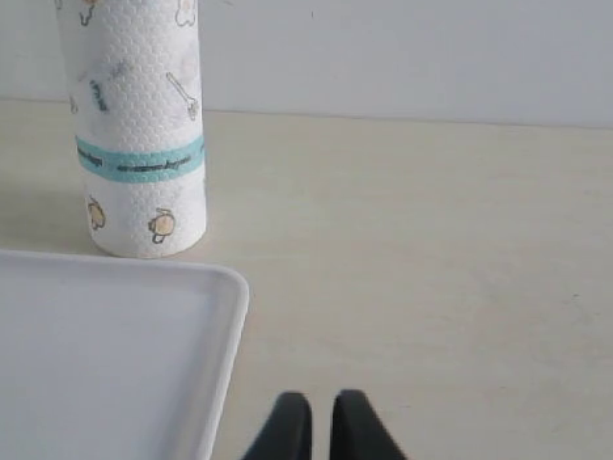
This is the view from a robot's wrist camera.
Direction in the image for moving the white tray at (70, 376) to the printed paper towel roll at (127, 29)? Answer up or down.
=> up
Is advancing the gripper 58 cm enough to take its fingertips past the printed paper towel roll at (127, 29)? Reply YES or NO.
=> YES
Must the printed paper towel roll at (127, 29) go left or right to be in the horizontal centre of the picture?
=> right
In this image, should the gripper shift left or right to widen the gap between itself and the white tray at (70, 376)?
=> right
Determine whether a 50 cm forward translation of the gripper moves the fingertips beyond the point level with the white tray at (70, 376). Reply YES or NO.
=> YES
